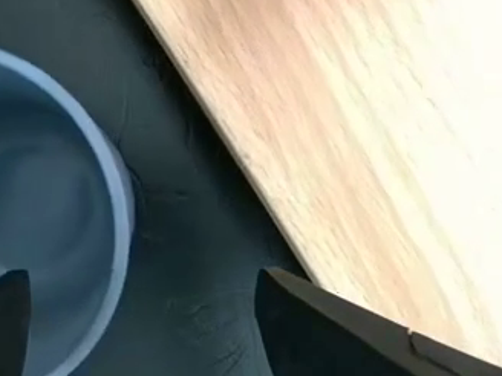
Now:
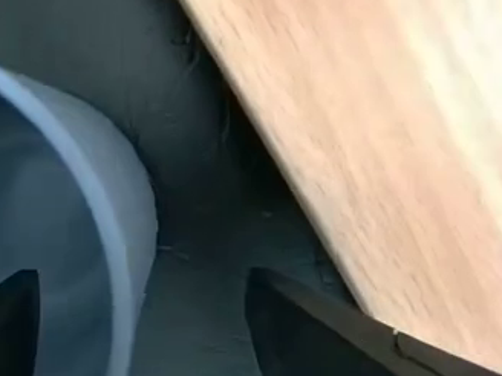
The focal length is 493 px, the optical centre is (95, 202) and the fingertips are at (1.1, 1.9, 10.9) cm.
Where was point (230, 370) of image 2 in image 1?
[197, 335]
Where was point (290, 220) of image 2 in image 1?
[244, 208]
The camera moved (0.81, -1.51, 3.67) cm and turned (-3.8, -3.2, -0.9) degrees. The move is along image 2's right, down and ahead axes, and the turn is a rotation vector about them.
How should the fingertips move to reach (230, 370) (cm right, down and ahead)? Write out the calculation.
Same point in image 1: (197, 335)
Lens distortion: small
With the camera's turn undone = (197, 335) rotated by (3.8, 3.2, 0.9) degrees = (222, 304)
Parallax in y = 304 − 370 = -66 px
Pixels from centre = 304 − 202 = 102 px
Depth = (focal length × move down − pixels from centre × move ahead) / parallax = (493 × (-1.51) − 102 × 3.67) / (-66) = (-744.43 − 374.34) / (-66) = -1118.77 / (-66) = 17.0 cm
Right of the camera = (x − centre x) × depth / focal length = (230 − 95) × 17.0 / 493 = 4.7 cm
Down from the camera = (y − centre y) × depth / focal length = (370 − 202) × 17.0 / 493 = 5.8 cm
From the fingertips = (right, down, depth) − fingertips = (4.7, 5.8, 17.0) − (1.1, 1.9, 10.9) = (3.6, 3.9, 6.1) cm
Is that point where the fingertips would close? no
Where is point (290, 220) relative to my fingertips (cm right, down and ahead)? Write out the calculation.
Same point in image 1: (244, 208)
Lens distortion: small
With the camera's turn undone = (244, 208) rotated by (3.8, 3.2, 0.9) degrees = (275, 178)
Parallax in y = 178 − 220 = -42 px
Pixels from centre = 178 − 202 = -24 px
Depth = (focal length × move down − pixels from centre × move ahead) / parallax = (493 × (-1.51) − (-24) × 3.67) / (-42) = (-744.43 − (-88.08)) / (-42) = -656.35 / (-42) = 15.6 cm
Right of the camera = (x − centre x) × depth / focal length = (290 − 95) × 15.6 / 493 = 6.2 cm
Down from the camera = (y − centre y) × depth / focal length = (220 − 202) × 15.6 / 493 = 0.6 cm
From the fingertips = (right, down, depth) − fingertips = (6.2, 0.6, 15.6) − (1.1, 1.9, 10.9) = (5.1, -1.3, 4.7) cm
Is that point where the fingertips would close? no
